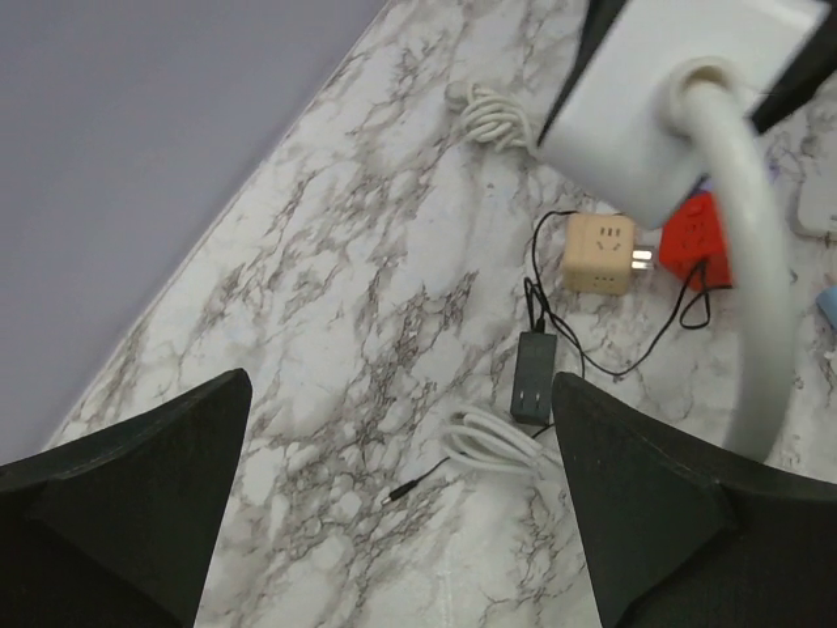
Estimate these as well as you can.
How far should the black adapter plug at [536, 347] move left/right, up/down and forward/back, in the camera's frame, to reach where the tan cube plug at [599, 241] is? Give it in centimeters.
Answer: 5.6 right / 9.1 up / 0.5 forward
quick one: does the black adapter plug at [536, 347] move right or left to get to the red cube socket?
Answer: right
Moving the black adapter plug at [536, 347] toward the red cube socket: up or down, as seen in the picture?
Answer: up
